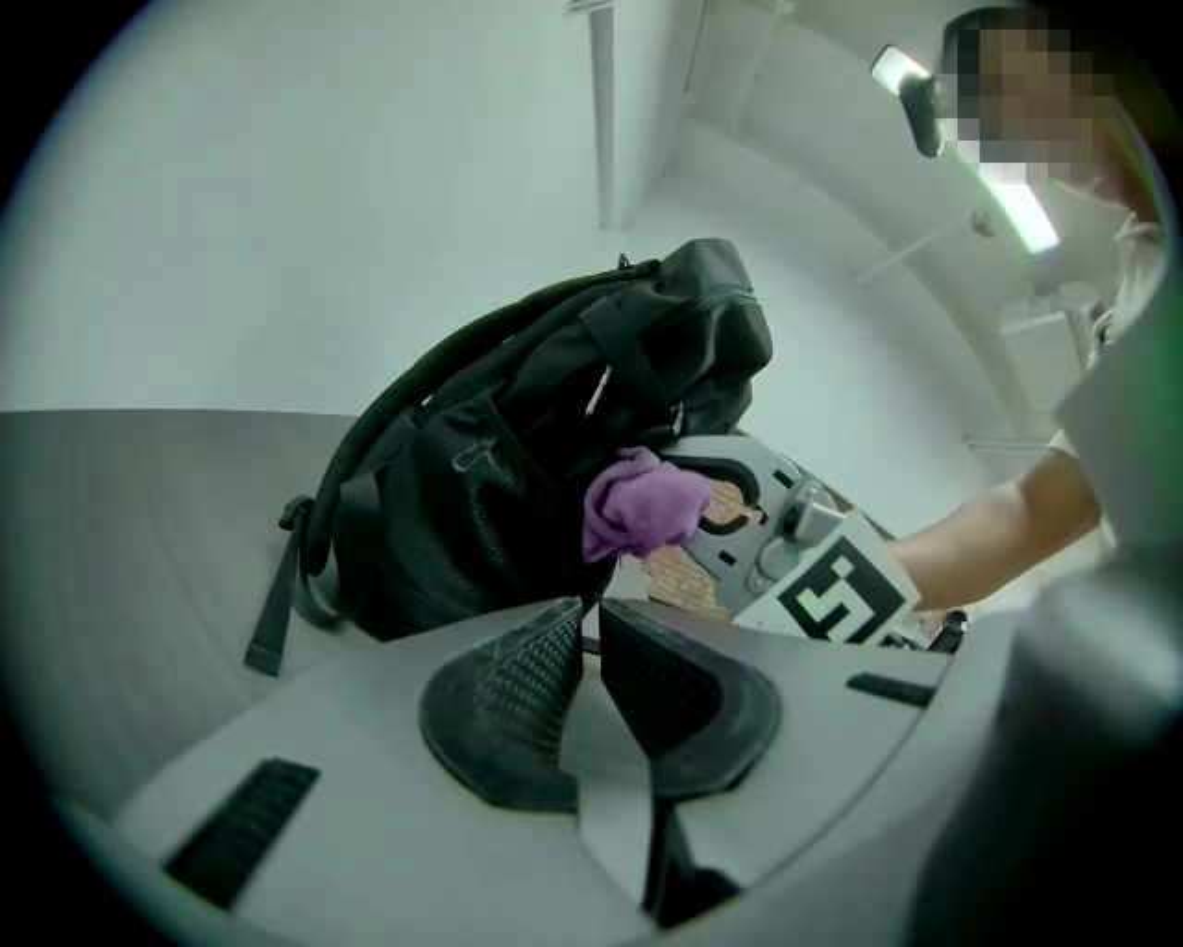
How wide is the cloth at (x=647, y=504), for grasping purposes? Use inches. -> 3.3 in
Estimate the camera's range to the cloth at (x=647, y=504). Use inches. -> 7.0 in
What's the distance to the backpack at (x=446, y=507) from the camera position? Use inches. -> 6.9 in
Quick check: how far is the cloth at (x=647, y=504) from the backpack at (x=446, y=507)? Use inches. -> 5.3 in
